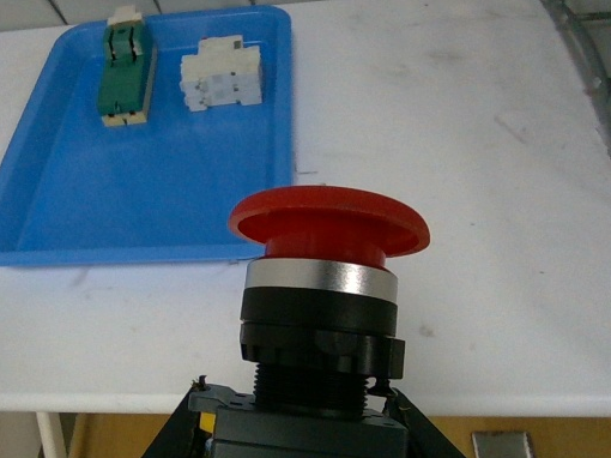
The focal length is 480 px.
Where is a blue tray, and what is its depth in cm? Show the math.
Location: (85, 193)
Opposite edges: (11, 140), (290, 132)
Size in the image = sqrt((290 - 11)**2 + (140 - 132)**2) = 279 px
Real size ~ 26.8 cm
Distance from the camera = focal length * real size / size in the image = 480 * 26.8 / 279 = 46.1 cm
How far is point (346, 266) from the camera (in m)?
0.078
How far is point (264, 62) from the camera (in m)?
0.491
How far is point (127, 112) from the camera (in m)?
0.469
